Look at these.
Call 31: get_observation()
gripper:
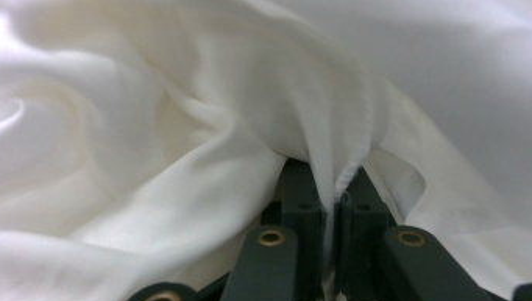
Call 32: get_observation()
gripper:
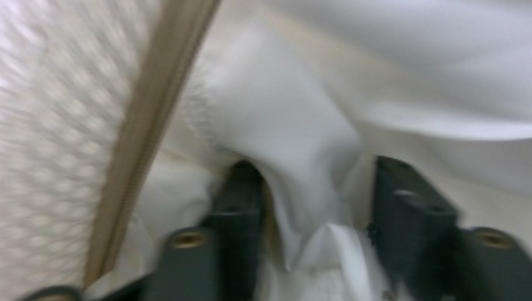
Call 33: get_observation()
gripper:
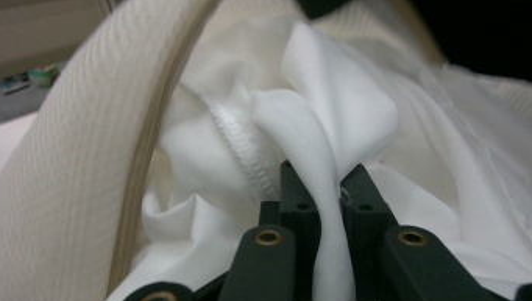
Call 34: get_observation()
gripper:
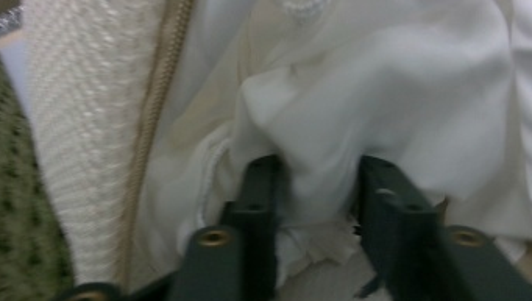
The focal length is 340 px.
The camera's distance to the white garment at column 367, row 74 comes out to 8.5 cm.
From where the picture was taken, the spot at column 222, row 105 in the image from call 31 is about 9.5 cm away.
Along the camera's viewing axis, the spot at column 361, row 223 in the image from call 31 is 7.5 cm out.
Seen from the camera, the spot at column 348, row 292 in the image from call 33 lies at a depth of 7.3 cm.
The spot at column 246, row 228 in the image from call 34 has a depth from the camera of 7.4 cm.
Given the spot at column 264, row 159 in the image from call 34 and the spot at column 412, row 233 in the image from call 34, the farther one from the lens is the spot at column 264, row 159 in the image from call 34.
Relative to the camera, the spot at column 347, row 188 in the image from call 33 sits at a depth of 8.5 cm.
